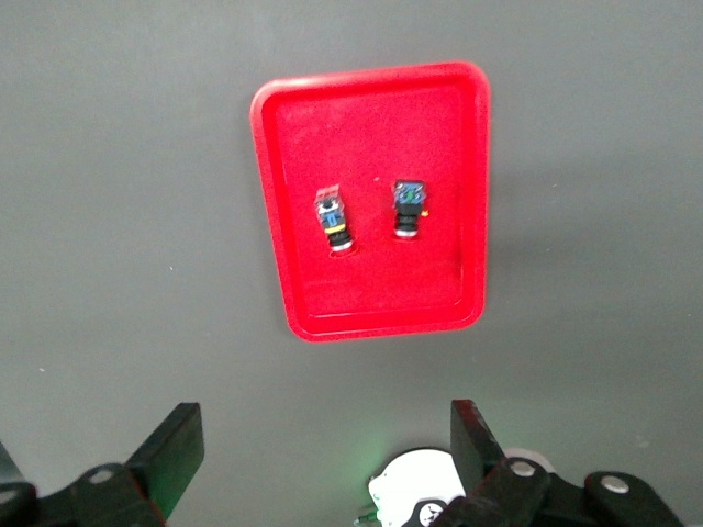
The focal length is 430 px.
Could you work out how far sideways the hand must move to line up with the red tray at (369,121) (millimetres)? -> 27 mm to the right, more or less.
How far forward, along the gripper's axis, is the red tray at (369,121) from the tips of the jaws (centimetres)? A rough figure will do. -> 35 cm more.
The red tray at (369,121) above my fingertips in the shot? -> Yes.
